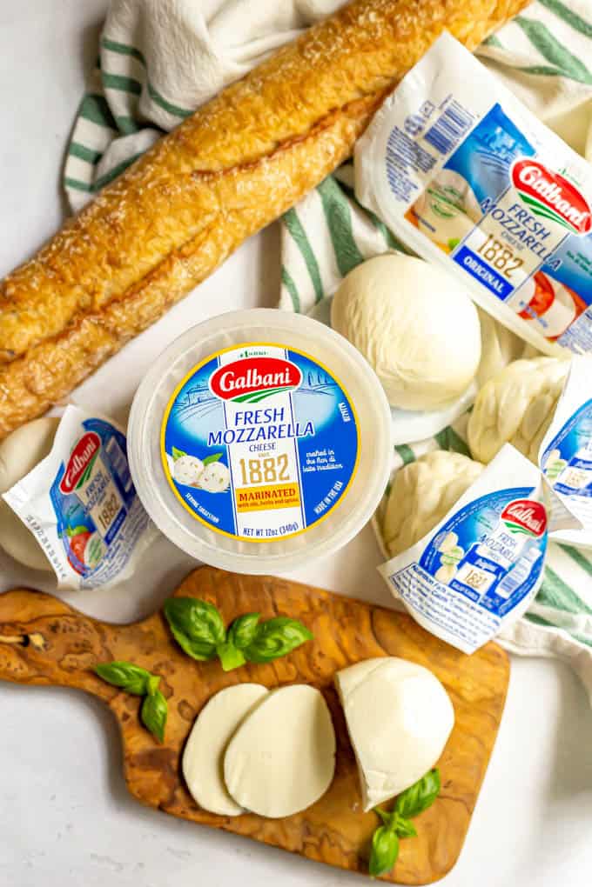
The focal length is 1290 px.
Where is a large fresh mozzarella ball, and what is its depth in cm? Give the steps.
Pixel: (411, 328)
Opposite edges: (359, 266), (460, 394)
Apparent size = sqrt((460 - 359)**2 + (394 - 266)**2) = 163 px
True size ~ 7.5 cm
Depth = focal length * true size / apparent size = 1290 * 7.5 / 163 = 59.4 cm
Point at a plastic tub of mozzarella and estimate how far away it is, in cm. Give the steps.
Pixel: (259, 442)
Opposite edges: (145, 507), (374, 374)
Apparent size = sqrt((374 - 145)**2 + (507 - 374)**2) = 265 px
True size ~ 11.4 cm
Depth = focal length * true size / apparent size = 1290 * 11.4 / 265 = 55.5 cm
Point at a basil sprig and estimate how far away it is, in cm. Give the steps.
Pixel: (234, 638)
Opposite edges: (167, 621), (311, 638)
Apparent size = sqrt((311 - 167)**2 + (638 - 621)**2) = 145 px
True size ~ 6.7 cm
Depth = focal length * true size / apparent size = 1290 * 6.7 / 145 = 59.6 cm
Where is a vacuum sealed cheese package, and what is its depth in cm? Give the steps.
Pixel: (481, 556)
Opposite edges: (427, 630), (539, 472)
Apparent size = sqrt((539 - 427)**2 + (630 - 472)**2) = 194 px
True size ~ 8.8 cm
Depth = focal length * true size / apparent size = 1290 * 8.8 / 194 = 58.5 cm
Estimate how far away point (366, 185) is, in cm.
62.1
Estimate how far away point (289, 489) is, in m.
0.551
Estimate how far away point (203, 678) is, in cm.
61.2
